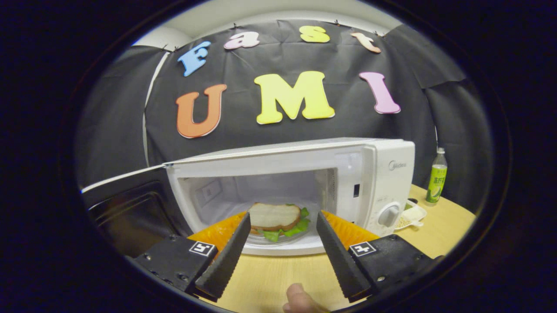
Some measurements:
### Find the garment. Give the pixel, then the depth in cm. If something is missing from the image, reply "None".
None

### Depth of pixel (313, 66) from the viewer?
55.1 cm

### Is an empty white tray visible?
no

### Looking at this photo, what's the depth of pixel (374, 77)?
49.6 cm

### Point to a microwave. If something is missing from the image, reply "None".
(374, 174)

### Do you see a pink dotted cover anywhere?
no

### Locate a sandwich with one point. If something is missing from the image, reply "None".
(276, 219)

